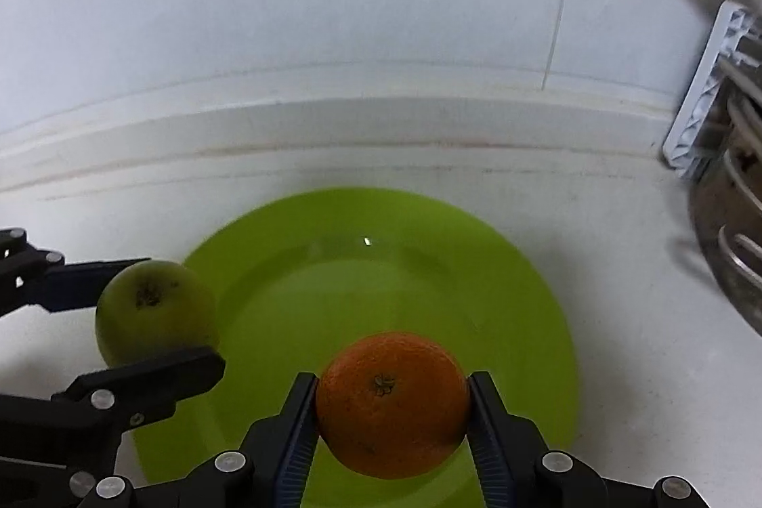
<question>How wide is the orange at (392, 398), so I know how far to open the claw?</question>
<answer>3.9 centimetres</answer>
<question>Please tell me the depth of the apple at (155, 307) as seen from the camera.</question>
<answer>12.4 centimetres</answer>
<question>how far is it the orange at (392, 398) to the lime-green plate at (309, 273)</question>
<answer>14.8 centimetres</answer>
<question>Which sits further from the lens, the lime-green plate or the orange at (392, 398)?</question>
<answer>the lime-green plate</answer>
